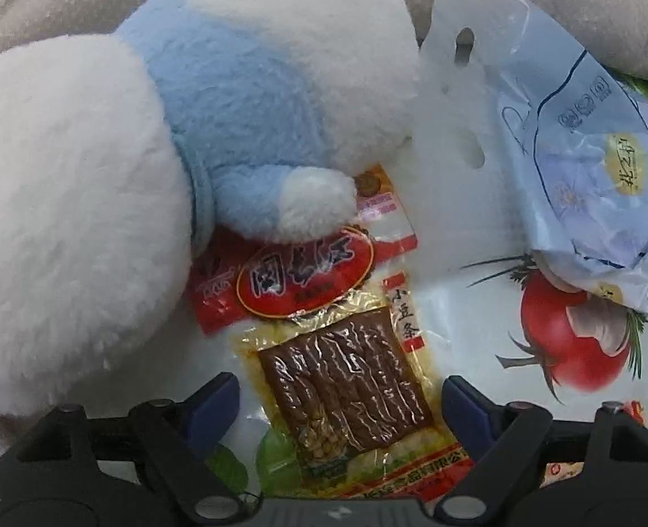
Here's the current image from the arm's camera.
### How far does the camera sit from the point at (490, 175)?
around 0.164 m

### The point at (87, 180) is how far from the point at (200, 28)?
around 0.055 m

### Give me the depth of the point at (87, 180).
around 0.089 m

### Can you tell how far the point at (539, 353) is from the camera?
around 0.163 m

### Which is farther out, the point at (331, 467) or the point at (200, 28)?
the point at (331, 467)

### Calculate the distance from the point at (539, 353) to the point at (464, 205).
around 0.073 m

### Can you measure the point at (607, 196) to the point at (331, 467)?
around 0.180 m

